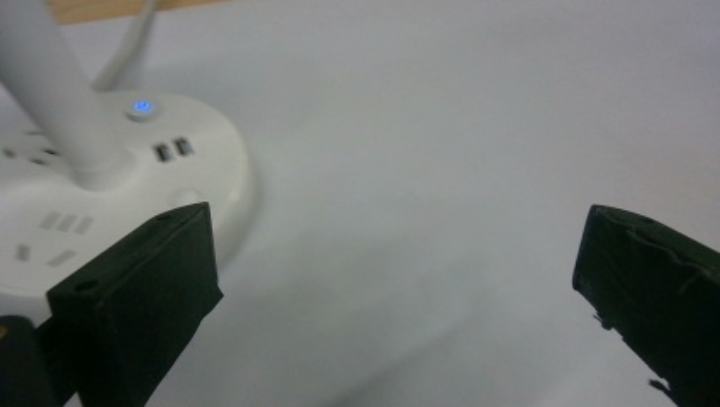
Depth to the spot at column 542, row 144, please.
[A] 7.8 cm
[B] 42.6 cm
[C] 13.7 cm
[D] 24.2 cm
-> [D]
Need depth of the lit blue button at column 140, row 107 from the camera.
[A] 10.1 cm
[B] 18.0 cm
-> [B]
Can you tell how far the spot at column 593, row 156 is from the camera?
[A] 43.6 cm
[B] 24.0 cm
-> [B]
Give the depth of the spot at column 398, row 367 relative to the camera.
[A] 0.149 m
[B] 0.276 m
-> [A]
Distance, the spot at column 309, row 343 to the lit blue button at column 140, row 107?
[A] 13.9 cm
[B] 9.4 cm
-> [A]
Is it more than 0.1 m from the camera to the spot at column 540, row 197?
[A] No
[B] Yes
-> [B]
